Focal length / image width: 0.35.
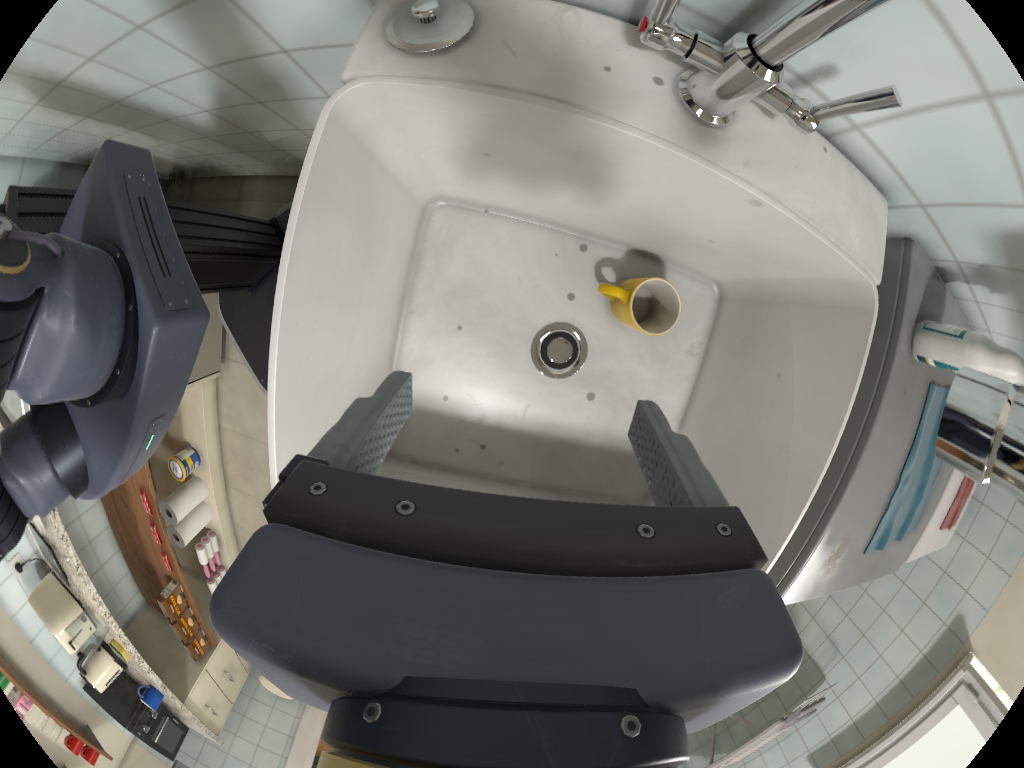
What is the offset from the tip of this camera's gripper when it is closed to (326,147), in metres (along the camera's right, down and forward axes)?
(-0.145, -0.188, 0.040)

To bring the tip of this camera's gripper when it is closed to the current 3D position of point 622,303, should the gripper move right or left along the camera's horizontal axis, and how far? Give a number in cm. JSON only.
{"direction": "right", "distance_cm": 14.9}

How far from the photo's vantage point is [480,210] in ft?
1.618

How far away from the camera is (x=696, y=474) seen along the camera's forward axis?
0.107m

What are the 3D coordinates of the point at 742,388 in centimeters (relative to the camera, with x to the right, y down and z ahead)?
(34.1, 0.7, 45.5)

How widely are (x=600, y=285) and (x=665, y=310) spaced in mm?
110

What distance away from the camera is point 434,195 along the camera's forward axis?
0.466 meters

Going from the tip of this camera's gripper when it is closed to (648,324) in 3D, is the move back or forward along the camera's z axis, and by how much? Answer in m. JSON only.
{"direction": "forward", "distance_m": 0.352}

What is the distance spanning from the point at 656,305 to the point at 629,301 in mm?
103

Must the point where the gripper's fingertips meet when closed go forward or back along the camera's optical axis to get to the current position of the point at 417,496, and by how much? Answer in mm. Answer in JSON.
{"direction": "back", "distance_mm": 92}

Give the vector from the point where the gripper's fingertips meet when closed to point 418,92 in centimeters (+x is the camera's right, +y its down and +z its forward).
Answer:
(-7.4, -22.3, 3.2)

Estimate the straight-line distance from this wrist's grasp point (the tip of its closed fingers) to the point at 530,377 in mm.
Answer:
403

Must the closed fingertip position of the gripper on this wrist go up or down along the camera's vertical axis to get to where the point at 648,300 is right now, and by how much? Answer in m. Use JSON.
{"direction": "up", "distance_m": 0.142}

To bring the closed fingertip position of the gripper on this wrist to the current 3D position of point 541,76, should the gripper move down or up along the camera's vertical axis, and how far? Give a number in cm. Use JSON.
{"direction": "up", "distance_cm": 22.6}

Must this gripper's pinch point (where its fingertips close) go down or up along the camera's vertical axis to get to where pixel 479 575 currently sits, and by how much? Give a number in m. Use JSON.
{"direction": "down", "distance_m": 0.023}

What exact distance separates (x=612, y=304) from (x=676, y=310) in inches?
4.02

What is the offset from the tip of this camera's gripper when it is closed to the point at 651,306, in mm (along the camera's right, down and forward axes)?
(218, -134, 371)

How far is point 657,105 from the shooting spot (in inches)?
7.59

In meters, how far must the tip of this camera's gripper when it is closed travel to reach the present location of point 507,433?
0.432

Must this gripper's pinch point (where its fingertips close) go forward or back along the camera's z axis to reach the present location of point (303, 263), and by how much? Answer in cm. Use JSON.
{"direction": "forward", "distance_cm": 7.2}
